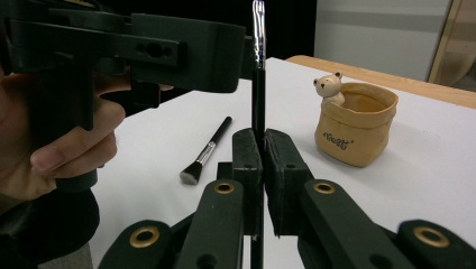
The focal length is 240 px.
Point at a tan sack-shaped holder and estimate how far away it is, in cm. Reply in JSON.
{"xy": [350, 135], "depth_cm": 26.7}
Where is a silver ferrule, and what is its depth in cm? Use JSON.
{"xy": [202, 158], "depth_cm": 33.5}
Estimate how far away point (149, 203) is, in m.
0.296
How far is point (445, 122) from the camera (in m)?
0.329
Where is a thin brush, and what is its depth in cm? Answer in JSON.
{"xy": [191, 174], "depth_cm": 30.7}
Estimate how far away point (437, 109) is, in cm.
35.5
